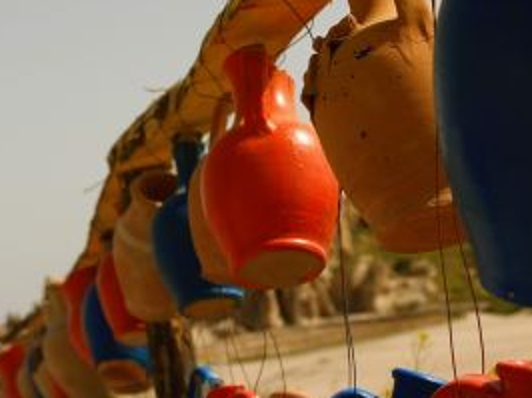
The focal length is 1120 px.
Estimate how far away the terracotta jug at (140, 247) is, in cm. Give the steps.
Opposite edges: (142, 172), (145, 323)
Real size ≈ 28.5 cm
Size in pixels = √((145 − 142)² + (323 − 172)²) = 151 px
Depth = focal length × real size / size in pixels = 1120 × 28.5 / 151 = 211.4 cm
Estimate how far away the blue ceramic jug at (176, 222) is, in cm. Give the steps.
Opposite edges: (176, 140), (226, 317)
Real size ≈ 29.6 cm
Size in pixels = √((226 − 176)² + (317 − 140)²) = 184 px
Depth = focal length × real size / size in pixels = 1120 × 29.6 / 184 = 180.2 cm
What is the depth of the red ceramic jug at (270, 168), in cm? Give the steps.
Opposite edges: (226, 60), (320, 274)
Real size ≈ 27.7 cm
Size in pixels = √((320 − 226)² + (274 − 60)²) = 234 px
Depth = focal length × real size / size in pixels = 1120 × 27.7 / 234 = 132.6 cm
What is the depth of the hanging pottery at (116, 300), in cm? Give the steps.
Opposite edges: (102, 259), (143, 345)
Real size ≈ 20.4 cm
Size in pixels = √((143 − 102)² + (345 − 259)²) = 95 px
Depth = focal length × real size / size in pixels = 1120 × 20.4 / 95 = 240.5 cm
